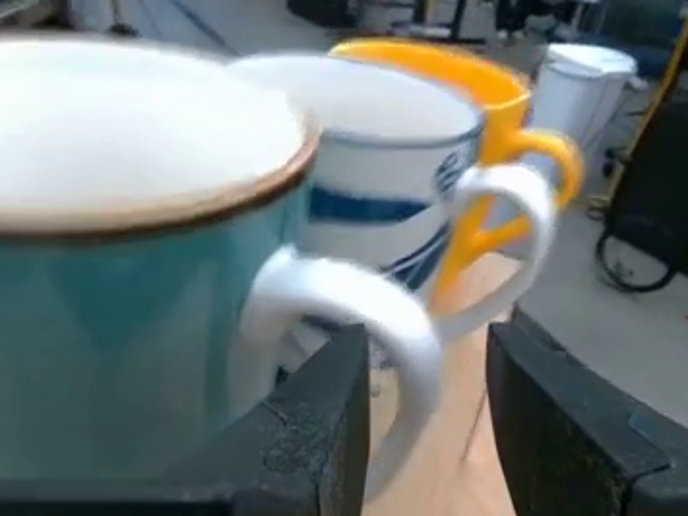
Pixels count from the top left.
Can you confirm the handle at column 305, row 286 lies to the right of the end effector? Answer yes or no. No
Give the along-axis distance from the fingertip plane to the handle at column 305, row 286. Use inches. 0.3
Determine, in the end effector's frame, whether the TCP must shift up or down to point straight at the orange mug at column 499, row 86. up
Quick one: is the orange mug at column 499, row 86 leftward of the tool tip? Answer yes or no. No
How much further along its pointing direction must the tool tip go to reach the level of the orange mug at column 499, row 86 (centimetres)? 19.2
